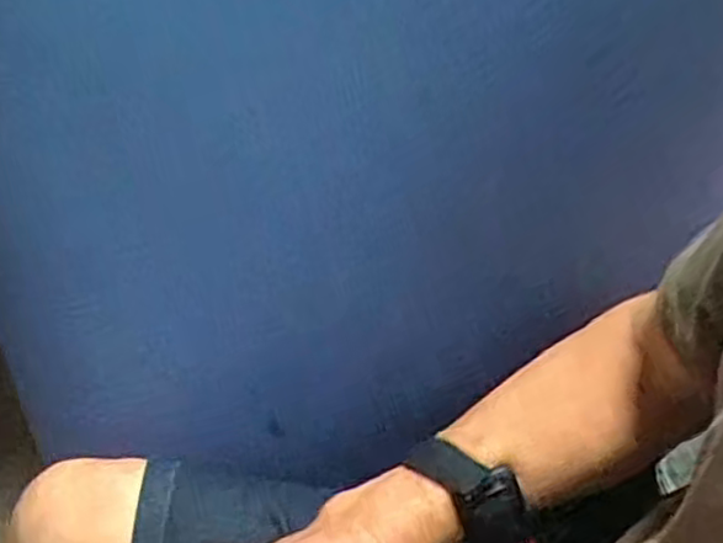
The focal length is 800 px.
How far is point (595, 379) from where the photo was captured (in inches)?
17.54

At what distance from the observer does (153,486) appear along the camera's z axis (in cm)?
45.8

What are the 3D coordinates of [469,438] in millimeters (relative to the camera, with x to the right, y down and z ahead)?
(57, 93, 446)

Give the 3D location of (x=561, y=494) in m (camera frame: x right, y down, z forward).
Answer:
(0.105, 0.122, 0.445)

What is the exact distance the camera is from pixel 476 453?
0.440m

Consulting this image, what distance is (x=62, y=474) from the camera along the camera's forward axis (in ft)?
1.526

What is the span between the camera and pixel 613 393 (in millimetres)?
442

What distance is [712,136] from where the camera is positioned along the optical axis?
57.0 cm

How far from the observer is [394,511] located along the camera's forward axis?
0.421m

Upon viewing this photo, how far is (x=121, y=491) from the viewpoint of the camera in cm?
45.1

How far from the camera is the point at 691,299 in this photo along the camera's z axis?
14.69 inches
